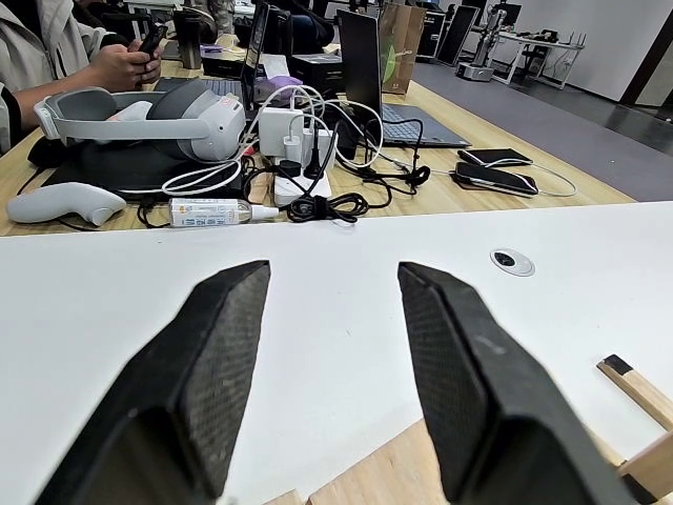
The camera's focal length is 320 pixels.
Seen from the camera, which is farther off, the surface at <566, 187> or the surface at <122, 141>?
surface at <566, 187>

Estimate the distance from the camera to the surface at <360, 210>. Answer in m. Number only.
0.500

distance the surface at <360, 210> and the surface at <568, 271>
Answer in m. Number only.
0.306

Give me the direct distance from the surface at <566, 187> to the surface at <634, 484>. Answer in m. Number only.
0.641

